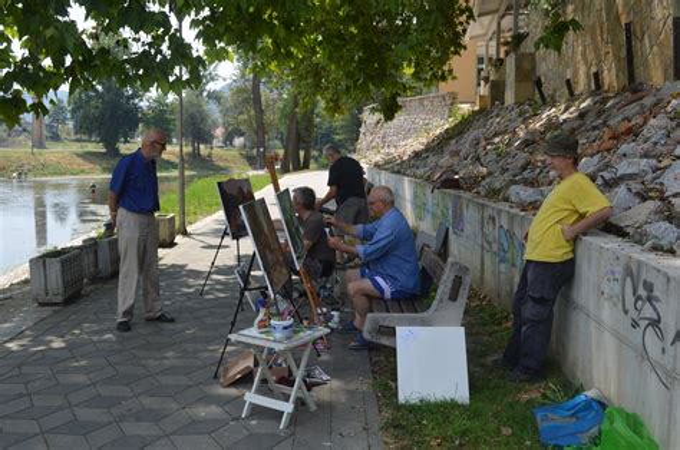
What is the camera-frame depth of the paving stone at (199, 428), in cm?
448.8
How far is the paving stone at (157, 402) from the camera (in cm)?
492.2
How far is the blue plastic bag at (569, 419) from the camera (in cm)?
408.2
